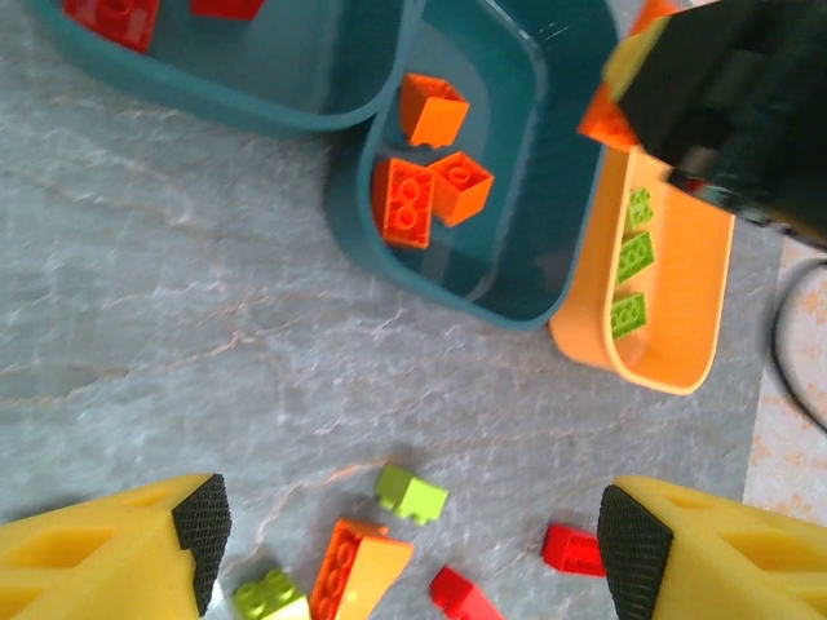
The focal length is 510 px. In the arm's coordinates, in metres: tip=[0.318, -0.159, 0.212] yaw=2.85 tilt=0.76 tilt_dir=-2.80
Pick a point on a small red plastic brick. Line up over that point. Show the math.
Small red plastic brick: pixel (573, 549)
Spot straight below the gripper: (177, 373)
Error right in the image ≈ 0.286 m
Error up in the image ≈ -0.169 m
Image right, in the arm's axes = (cos(yaw), sin(yaw)) = (cos(2.85), sin(2.85)) = (-0.958, 0.287)
Image up, in the arm's axes = (-sin(yaw), cos(yaw)) = (-0.287, -0.958)
Move = error right × image right + error up × image up = 0.286 × (-0.958, 0.287) + (-0.169) × (-0.287, -0.958) = (-0.225, 0.244) m
Target = tip + move = (0.318, -0.159) + (-0.225, 0.244) = (0.093, 0.085) m
Length of the move = √((-0.225)² + 0.244²) = 0.332 m
Lined up already (within 0.02 m)? 0.332 ≥ 0.02, so no
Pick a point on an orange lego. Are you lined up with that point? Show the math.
Orange lego: pixel (363, 562)
Spot straight below the gripper: (177, 373)
Error right in the image ≈ 0.088 m
Error up in the image ≈ -0.112 m
Image right, in the arm's axes = (cos(yaw), sin(yaw)) = (cos(2.85), sin(2.85)) = (-0.958, 0.287)
Image up, in the arm's axes = (-sin(yaw), cos(yaw)) = (-0.287, -0.958)
Move = error right × image right + error up × image up = 0.088 × (-0.958, 0.287) + (-0.112) × (-0.287, -0.958) = (-0.052, 0.133) m
Target = tip + move = (0.318, -0.159) + (-0.052, 0.133) = (0.266, -0.026) m
Length of the move = √((-0.052)² + 0.133²) = 0.143 m
Lined up (within 0.02 m)? 0.143 ≥ 0.02, so no
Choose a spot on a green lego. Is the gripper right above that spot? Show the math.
Green lego: pixel (418, 500)
Spot straight below the gripper: (177, 373)
Error right in the image ≈ 0.126 m
Error up in the image ≈ -0.086 m
Image right, in the arm's axes = (cos(yaw), sin(yaw)) = (cos(2.85), sin(2.85)) = (-0.958, 0.287)
Image up, in the arm's axes = (-sin(yaw), cos(yaw)) = (-0.287, -0.958)
Move = error right × image right + error up × image up = 0.126 × (-0.958, 0.287) + (-0.086) × (-0.287, -0.958) = (-0.096, 0.119) m
Target = tip + move = (0.318, -0.159) + (-0.096, 0.119) = (0.222, -0.040) m
Length of the move = √((-0.096)² + 0.119²) = 0.153 m
Lined up (within 0.02 m)? 0.153 ≥ 0.02, so no
